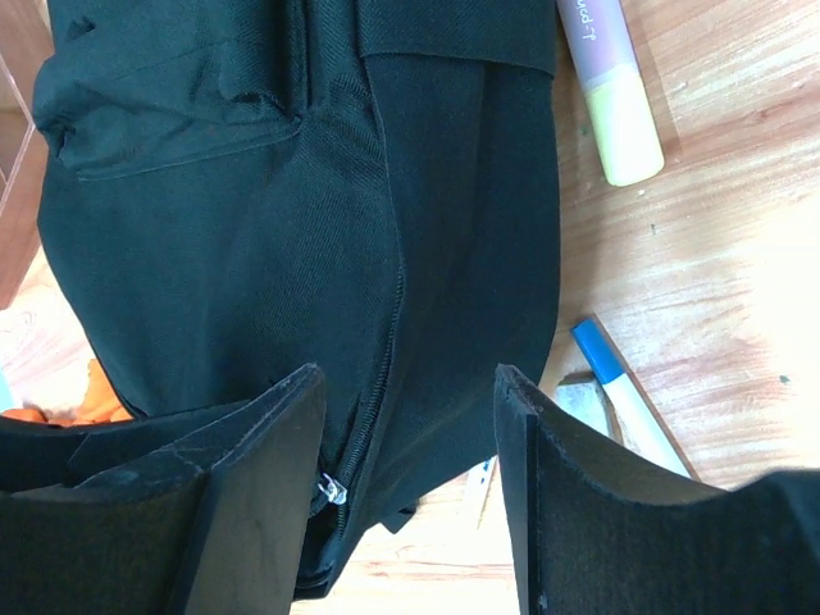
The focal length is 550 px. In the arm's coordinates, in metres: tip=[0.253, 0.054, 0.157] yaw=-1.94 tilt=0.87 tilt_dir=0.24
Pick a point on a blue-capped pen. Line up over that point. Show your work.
Blue-capped pen: pixel (623, 391)
Spot straight below the gripper: (555, 313)
Gap right in the picture ≈ 0.021 m
Gap up in the picture ≈ -0.040 m
Picture right, in the arm's axes = (cos(yaw), sin(yaw)) = (cos(-1.94), sin(-1.94)) = (-0.361, -0.933)
Picture up, in the arm's axes = (-sin(yaw), cos(yaw)) = (0.933, -0.361)
Move = gap right * picture right + gap up * picture up = 0.021 * (-0.361, -0.933) + (-0.040) * (0.933, -0.361) = (-0.045, -0.005) m
New position = tip + move = (0.253, 0.054) + (-0.045, -0.005) = (0.208, 0.049) m
Distance to move = sqrt((-0.045)^2 + (-0.005)^2) = 0.045 m
Lined up before the move (within 0.02 m)? 0.045 >= 0.02, so no
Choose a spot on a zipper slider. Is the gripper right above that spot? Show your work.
Zipper slider: pixel (332, 490)
Spot straight below the gripper: (555, 313)
Gap right in the picture ≈ -0.060 m
Gap up in the picture ≈ -0.066 m
Picture right, in the arm's axes = (cos(yaw), sin(yaw)) = (cos(-1.94), sin(-1.94)) = (-0.361, -0.933)
Picture up, in the arm's axes = (-sin(yaw), cos(yaw)) = (0.933, -0.361)
Move = gap right * picture right + gap up * picture up = -0.060 * (-0.361, -0.933) + (-0.066) * (0.933, -0.361) = (-0.040, 0.080) m
New position = tip + move = (0.253, 0.054) + (-0.040, 0.080) = (0.213, 0.134) m
Distance to move = sqrt((-0.040)^2 + 0.080^2) = 0.089 m
Lined up (within 0.02 m)? 0.089 >= 0.02, so no
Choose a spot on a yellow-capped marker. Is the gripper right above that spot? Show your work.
Yellow-capped marker: pixel (610, 90)
Spot straight below the gripper: (555, 313)
Gap right in the picture ≈ 0.013 m
Gap up in the picture ≈ 0.092 m
Picture right, in the arm's axes = (cos(yaw), sin(yaw)) = (cos(-1.94), sin(-1.94)) = (-0.361, -0.933)
Picture up, in the arm's axes = (-sin(yaw), cos(yaw)) = (0.933, -0.361)
Move = gap right * picture right + gap up * picture up = 0.013 * (-0.361, -0.933) + 0.092 * (0.933, -0.361) = (0.081, -0.045) m
New position = tip + move = (0.253, 0.054) + (0.081, -0.045) = (0.334, 0.009) m
Distance to move = sqrt(0.081^2 + (-0.045)^2) = 0.093 m
Lined up (within 0.02 m)? 0.093 >= 0.02, so no
